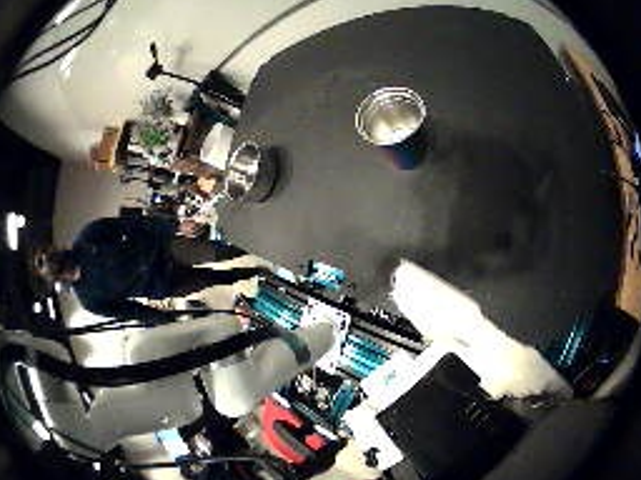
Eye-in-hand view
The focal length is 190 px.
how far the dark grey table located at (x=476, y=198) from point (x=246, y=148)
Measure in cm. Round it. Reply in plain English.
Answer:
It comes to 61 centimetres.
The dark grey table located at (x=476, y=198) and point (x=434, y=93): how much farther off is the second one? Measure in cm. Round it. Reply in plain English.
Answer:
About 4 centimetres further away.
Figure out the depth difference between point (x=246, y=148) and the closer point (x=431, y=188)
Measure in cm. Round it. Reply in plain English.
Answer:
About 24 centimetres.
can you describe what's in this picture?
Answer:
a fisheye view of a dark table with two open metallic containers on it, with robot equipment in front and a person in dark clothes off to the left near a cluttered area with a plant.
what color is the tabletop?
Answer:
dark grey
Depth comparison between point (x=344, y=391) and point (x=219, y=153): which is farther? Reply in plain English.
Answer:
Point (x=219, y=153), by depth.
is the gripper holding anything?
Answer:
doesn't look like it
